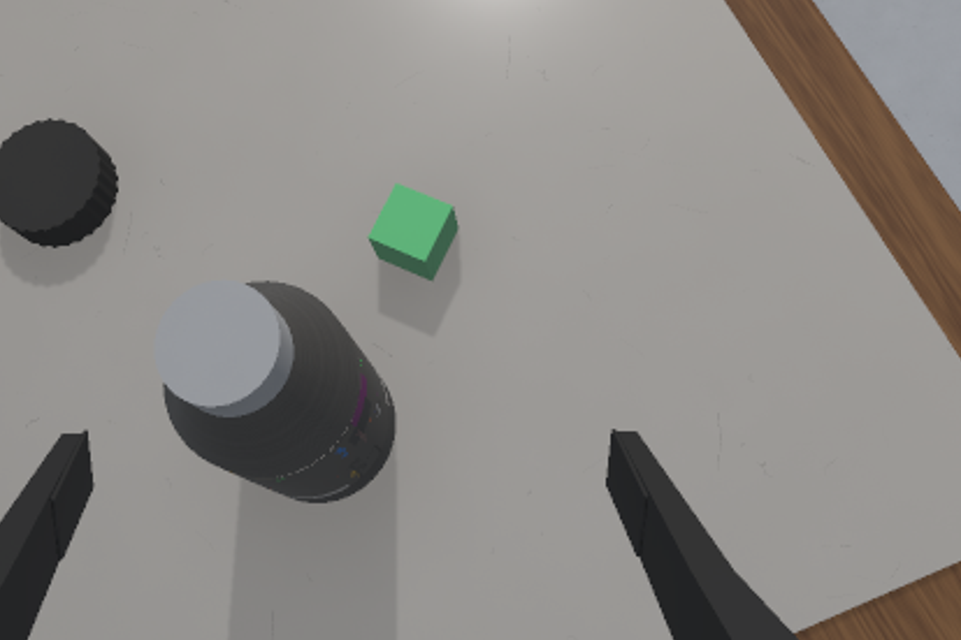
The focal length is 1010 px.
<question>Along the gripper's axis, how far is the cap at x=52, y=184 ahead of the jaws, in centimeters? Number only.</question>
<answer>21.6</answer>
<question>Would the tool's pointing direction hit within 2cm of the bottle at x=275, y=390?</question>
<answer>Nope.</answer>
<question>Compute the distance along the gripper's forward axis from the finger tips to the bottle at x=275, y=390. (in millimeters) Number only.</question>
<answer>76</answer>
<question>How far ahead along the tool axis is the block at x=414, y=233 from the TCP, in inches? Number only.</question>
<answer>6.9</answer>
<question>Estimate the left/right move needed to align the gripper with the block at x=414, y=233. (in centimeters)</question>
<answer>right: 2.1</answer>
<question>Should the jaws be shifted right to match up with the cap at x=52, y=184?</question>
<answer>Nope.</answer>
